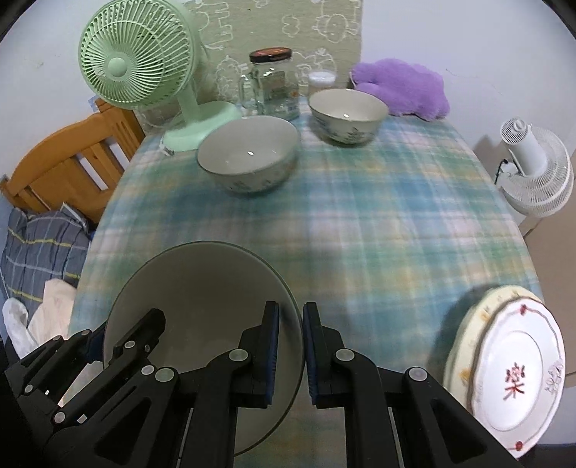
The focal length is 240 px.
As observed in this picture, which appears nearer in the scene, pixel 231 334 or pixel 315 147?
pixel 231 334

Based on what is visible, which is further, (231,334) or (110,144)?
(110,144)

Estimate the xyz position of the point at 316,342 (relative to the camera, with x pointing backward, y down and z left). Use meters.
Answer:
(-0.082, 0.040, -0.011)

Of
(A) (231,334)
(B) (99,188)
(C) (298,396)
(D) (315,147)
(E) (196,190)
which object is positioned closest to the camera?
(A) (231,334)

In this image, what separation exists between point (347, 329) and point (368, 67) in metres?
0.491

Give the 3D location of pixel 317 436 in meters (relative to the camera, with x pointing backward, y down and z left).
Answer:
(-0.156, 0.182, -0.026)

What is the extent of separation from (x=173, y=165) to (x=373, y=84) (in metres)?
0.423

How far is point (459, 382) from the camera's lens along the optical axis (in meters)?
0.133

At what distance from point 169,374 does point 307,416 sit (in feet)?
0.559

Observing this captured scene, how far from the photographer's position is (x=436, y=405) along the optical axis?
4.7 cm

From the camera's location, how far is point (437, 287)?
0.225 m

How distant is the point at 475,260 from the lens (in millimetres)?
237

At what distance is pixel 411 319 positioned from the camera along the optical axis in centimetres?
21.0

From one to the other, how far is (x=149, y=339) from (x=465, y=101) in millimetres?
791

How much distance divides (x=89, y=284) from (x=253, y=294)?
1.004 feet

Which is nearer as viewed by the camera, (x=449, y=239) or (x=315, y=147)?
(x=449, y=239)

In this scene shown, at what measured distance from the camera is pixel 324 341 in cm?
8.2

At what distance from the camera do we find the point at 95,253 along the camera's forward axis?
0.286 metres

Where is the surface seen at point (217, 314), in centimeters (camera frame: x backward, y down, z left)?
(-14.3, 5.2, 4.6)

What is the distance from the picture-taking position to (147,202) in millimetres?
333

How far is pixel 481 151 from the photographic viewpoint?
1.864 feet

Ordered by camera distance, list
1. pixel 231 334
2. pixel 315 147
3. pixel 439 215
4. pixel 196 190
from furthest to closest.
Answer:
pixel 315 147
pixel 196 190
pixel 439 215
pixel 231 334

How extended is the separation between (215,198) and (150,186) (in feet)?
0.465
